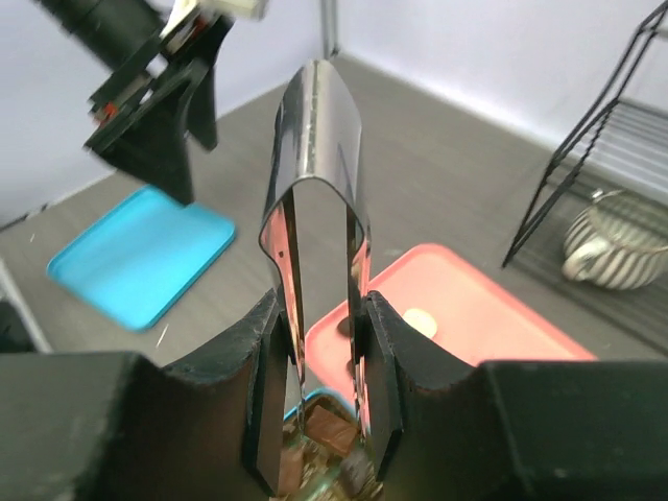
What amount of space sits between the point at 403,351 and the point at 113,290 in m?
0.510

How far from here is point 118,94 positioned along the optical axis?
11.12 inches

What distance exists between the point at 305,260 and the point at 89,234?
30.7cm

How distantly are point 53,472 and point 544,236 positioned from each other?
57.4 centimetres

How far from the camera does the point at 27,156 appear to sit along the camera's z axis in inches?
24.23

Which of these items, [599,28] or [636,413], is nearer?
[636,413]

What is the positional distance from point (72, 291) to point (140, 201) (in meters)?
0.160

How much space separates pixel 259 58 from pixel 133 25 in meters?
0.581

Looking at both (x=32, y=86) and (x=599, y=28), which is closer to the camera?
(x=599, y=28)

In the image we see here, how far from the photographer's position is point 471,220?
0.549 meters

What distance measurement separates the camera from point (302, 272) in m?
0.507

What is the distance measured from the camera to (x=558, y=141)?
0.645 meters

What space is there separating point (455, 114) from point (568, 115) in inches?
6.81

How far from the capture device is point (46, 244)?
21.94 inches

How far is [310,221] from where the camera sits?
561 millimetres

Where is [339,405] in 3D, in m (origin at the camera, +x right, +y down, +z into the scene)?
(0.004, 0.135, 0.354)

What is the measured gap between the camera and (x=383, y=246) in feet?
1.731

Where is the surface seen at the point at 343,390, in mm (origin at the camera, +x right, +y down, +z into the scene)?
(8, 142, 410)

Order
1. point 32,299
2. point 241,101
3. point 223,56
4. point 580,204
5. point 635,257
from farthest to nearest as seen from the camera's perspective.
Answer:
point 241,101, point 223,56, point 580,204, point 32,299, point 635,257

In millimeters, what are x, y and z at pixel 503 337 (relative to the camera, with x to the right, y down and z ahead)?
(181, 94, 438)

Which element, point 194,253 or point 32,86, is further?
point 32,86

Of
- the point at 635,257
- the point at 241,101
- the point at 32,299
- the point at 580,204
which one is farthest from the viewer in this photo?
the point at 241,101

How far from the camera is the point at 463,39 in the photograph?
675 mm
